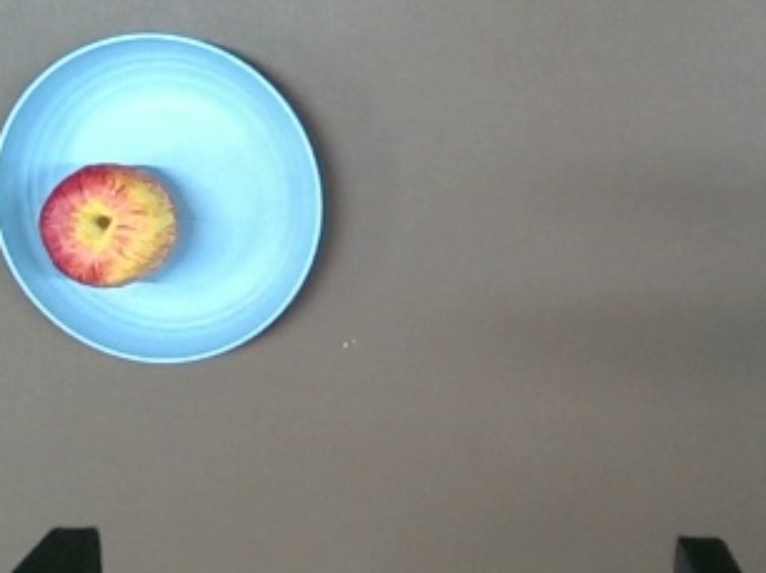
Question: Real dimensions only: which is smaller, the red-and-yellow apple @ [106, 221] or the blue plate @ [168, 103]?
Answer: The red-and-yellow apple

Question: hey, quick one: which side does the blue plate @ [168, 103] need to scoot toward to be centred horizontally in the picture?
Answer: Right

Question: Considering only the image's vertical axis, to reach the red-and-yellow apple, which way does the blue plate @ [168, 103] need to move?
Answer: Down

